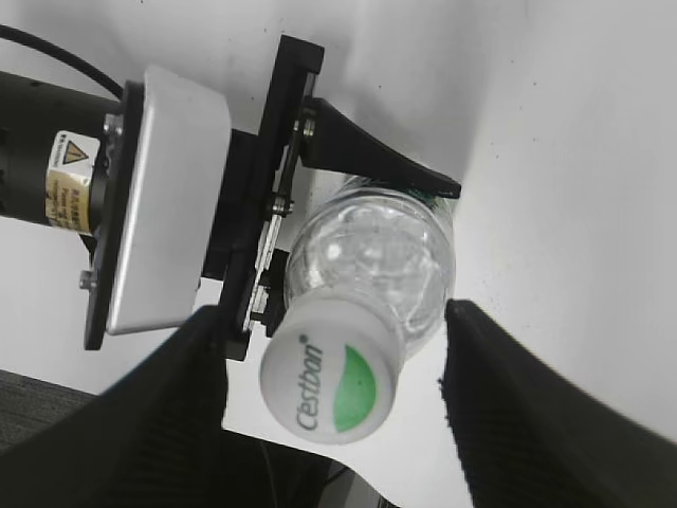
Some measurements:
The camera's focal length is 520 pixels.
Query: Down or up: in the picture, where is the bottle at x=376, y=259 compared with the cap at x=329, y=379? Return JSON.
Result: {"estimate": "up"}
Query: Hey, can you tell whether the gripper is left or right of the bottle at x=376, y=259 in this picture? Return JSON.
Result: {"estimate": "left"}
